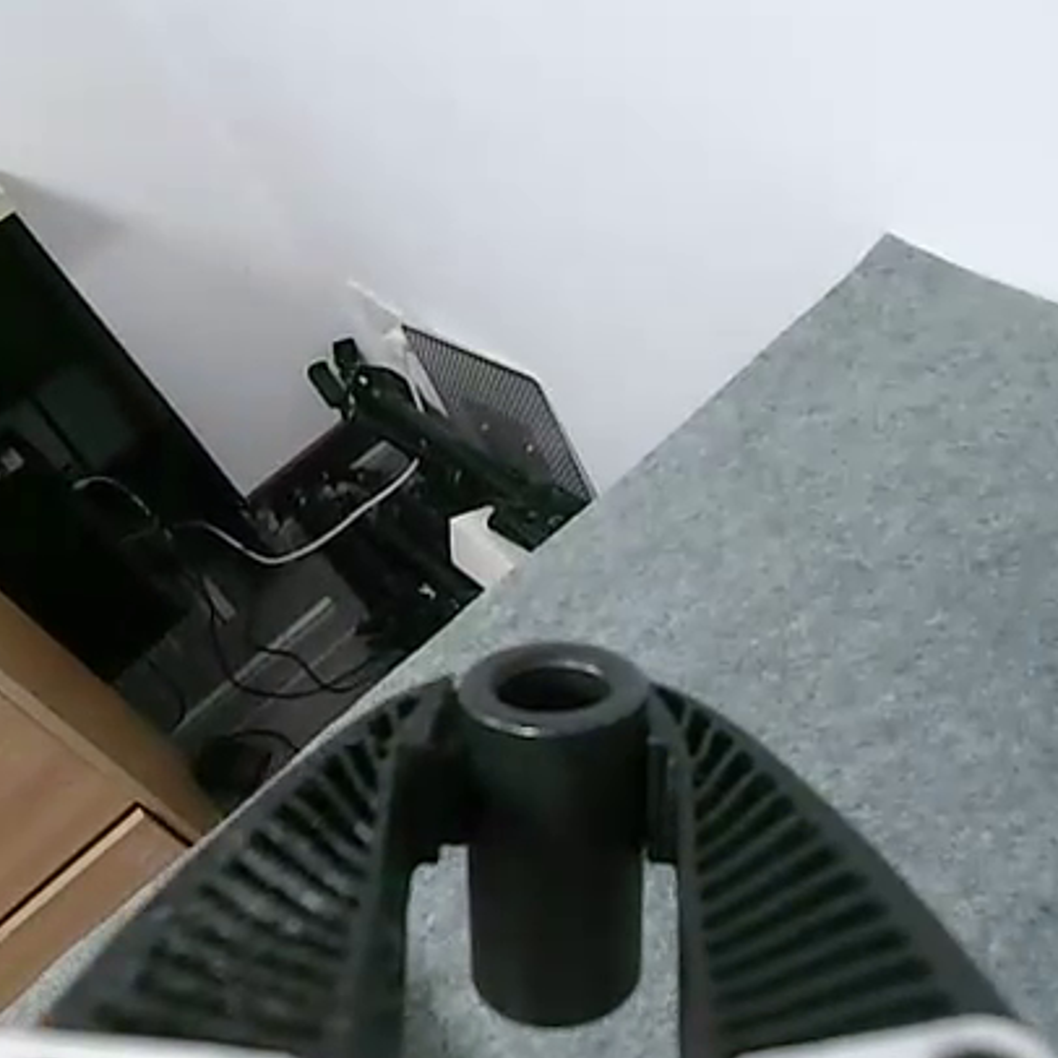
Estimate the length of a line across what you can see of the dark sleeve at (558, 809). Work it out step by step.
True span ≈ 4.3 cm
Edge pixels: (558, 642), (558, 1025)
Span in pixels = 1025 − 642 = 383 px
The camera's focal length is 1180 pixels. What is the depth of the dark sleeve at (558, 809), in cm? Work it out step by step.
Distance = focal length × true span ÷ span in pixels = 1180 × 4.3 ÷ 383 = 13.2 cm
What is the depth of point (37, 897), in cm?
114.8
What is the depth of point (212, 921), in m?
0.09
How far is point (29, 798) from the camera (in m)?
1.11
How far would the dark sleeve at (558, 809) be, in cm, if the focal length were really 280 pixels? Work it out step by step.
Distance = focal length × true span ÷ span in pixels = 280 × 4.3 ÷ 383 = 3.1 cm
